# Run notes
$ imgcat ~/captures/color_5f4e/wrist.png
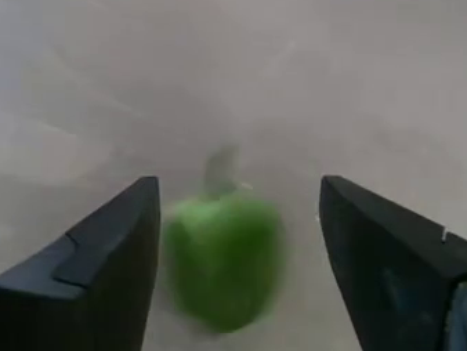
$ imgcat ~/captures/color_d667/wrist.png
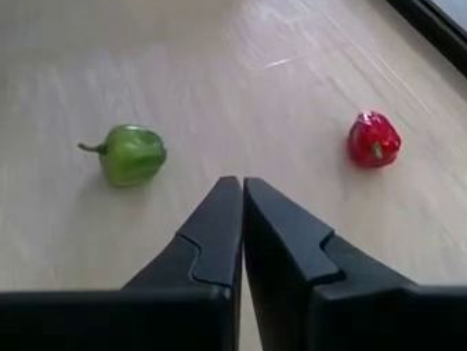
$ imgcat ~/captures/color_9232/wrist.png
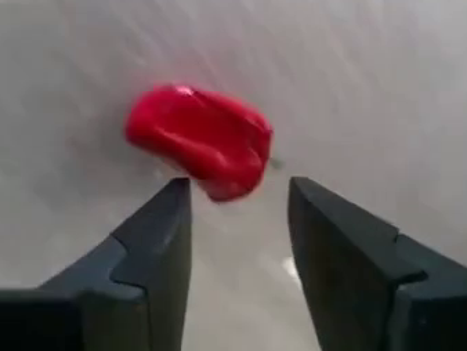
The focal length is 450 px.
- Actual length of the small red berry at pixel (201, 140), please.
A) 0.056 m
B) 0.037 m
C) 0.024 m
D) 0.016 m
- B
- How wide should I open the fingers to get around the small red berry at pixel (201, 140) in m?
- 0.021 m
